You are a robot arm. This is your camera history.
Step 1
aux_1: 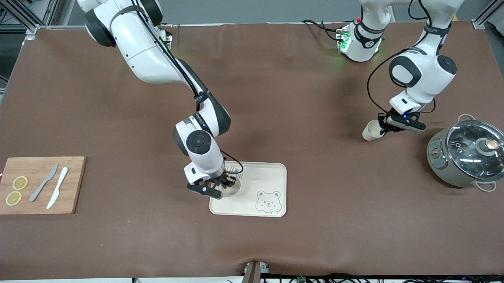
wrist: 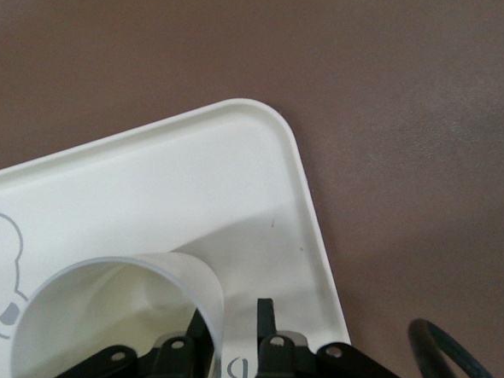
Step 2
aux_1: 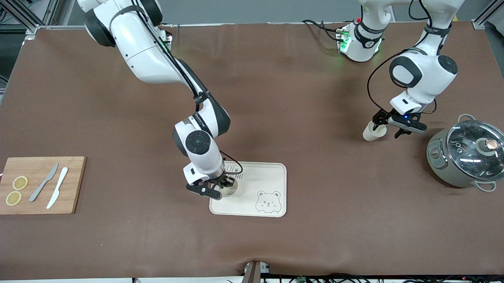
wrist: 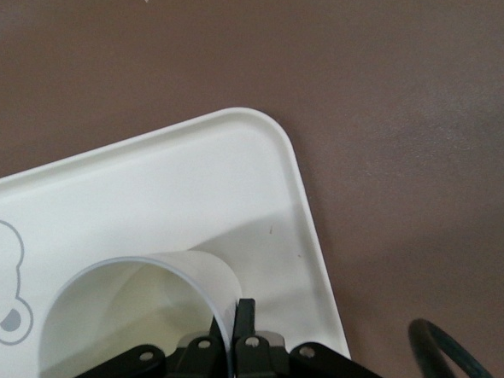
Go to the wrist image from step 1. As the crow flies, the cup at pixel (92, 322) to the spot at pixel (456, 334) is 20.1 cm.
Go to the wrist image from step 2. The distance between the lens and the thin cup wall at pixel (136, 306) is 19.5 cm.
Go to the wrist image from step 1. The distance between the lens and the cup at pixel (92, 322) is 16.9 cm.
